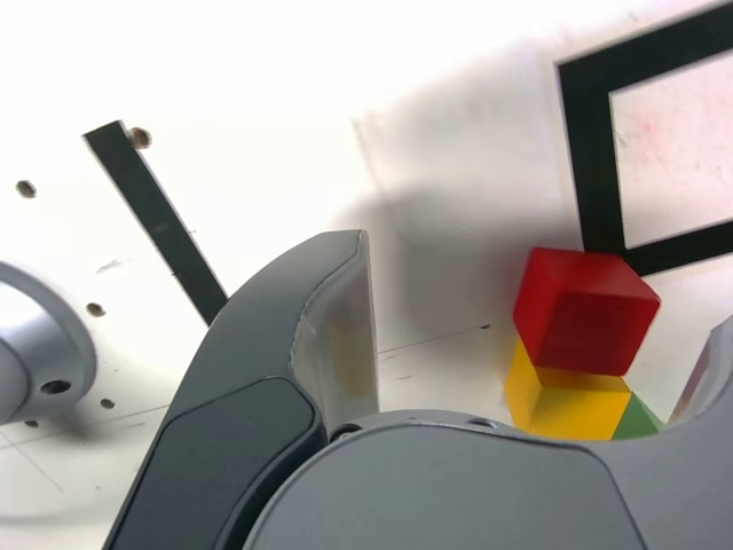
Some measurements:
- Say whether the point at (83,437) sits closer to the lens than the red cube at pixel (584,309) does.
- no
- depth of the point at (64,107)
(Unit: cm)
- Roughly 18.5 cm from the viewpoint.
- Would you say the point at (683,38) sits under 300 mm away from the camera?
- yes
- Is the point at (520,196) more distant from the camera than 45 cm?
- no
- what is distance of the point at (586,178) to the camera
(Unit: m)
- That's 0.188 m.
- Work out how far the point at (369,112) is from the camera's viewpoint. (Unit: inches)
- Maybe 7.1 in.
